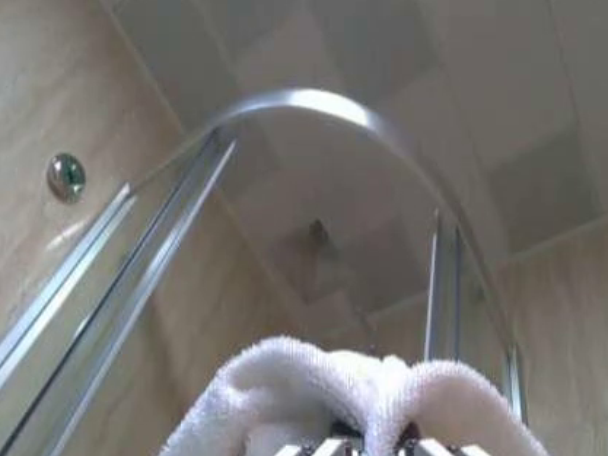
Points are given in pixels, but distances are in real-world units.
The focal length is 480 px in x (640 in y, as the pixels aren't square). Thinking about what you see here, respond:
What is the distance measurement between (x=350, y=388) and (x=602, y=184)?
1499mm

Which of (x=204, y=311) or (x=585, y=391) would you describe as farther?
(x=204, y=311)

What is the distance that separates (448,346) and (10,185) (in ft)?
3.411

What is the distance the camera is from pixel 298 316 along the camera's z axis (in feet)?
6.094

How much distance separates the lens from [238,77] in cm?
155.8

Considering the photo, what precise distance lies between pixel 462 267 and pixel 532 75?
1.688ft

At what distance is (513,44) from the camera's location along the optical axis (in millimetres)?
1300

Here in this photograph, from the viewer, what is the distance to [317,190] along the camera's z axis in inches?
64.32

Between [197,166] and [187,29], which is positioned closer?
[197,166]

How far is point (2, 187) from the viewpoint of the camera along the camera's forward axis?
1.175 m

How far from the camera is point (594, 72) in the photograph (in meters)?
1.273

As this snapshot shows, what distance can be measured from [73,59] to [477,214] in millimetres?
1264

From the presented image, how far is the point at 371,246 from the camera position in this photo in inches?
65.79

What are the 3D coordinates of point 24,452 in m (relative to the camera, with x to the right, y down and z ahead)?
(-0.375, 0.228, 0.660)

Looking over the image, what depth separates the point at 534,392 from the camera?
1220 millimetres

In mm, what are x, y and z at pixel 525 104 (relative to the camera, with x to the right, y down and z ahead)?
(645, -271, 1355)

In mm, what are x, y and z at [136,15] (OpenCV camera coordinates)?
(-509, -486, 1560)

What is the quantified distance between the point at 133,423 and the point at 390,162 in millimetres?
936

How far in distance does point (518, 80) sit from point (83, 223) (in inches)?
48.30

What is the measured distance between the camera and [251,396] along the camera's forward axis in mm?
214

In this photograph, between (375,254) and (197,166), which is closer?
(197,166)
